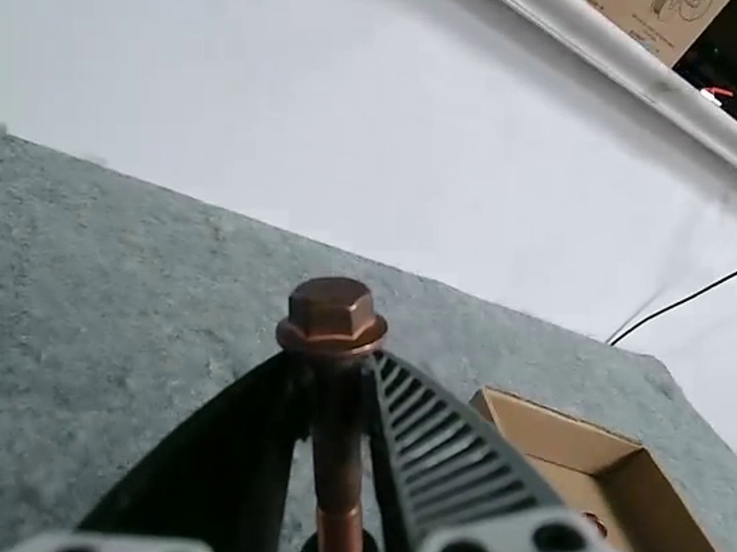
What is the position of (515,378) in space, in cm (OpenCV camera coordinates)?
(13.0, 9.1, 53.5)

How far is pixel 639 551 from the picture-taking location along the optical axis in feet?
1.329

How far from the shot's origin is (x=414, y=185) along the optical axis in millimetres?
541

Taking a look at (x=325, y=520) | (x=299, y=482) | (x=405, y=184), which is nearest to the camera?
(x=325, y=520)

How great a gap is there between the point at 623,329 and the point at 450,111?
0.417m

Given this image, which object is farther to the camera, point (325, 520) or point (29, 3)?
point (29, 3)

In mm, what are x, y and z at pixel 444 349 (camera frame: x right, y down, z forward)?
(64, 62, 507)

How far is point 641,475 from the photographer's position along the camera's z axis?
1.413 feet

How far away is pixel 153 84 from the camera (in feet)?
1.386

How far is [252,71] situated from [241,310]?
0.587 ft

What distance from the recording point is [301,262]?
0.494 meters

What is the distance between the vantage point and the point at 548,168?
577 mm

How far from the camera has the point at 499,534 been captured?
2.98 inches

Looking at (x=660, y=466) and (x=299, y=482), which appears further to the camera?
(x=660, y=466)

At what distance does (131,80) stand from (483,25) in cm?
26.8

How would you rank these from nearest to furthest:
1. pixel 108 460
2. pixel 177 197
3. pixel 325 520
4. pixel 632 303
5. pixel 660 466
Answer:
pixel 325 520
pixel 108 460
pixel 660 466
pixel 177 197
pixel 632 303

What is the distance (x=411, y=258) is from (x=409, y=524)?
0.518 metres

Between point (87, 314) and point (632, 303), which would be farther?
point (632, 303)

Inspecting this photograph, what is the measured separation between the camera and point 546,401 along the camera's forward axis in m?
0.531

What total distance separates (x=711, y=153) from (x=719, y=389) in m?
0.458

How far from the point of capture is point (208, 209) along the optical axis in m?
0.482

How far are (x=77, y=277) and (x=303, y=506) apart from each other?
17.7 centimetres

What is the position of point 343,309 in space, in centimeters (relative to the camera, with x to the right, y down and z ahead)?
(-0.5, 0.6, 10.9)
